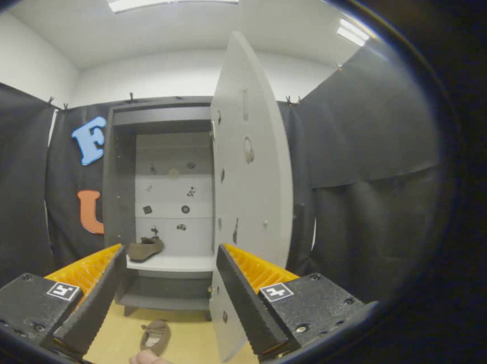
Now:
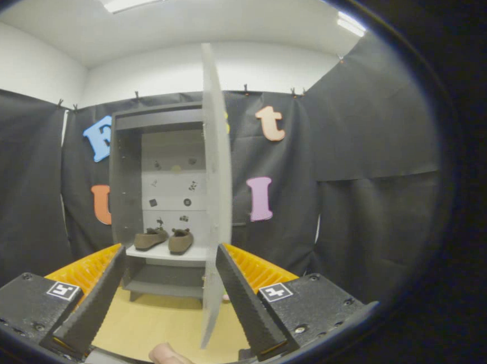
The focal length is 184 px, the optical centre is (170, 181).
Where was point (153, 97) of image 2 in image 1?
[149, 99]
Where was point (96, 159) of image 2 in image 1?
[84, 162]
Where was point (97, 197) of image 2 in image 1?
[84, 203]
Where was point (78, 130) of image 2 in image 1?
[66, 131]
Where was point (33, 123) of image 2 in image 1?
[21, 119]
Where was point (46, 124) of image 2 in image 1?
[34, 122]
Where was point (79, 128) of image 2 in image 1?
[67, 129]
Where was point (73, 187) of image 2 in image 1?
[58, 192]
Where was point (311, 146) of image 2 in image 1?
[306, 153]
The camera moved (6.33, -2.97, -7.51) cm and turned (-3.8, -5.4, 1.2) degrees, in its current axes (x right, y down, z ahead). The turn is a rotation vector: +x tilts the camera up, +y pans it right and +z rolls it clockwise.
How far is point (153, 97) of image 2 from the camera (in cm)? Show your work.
Same point in image 1: (149, 99)
Lens distortion: too large to triangulate
Estimated depth ≈ 120.8 cm
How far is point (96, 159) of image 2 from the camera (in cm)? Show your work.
Same point in image 1: (84, 162)
Lens distortion: too large to triangulate
Estimated depth ≈ 122.7 cm
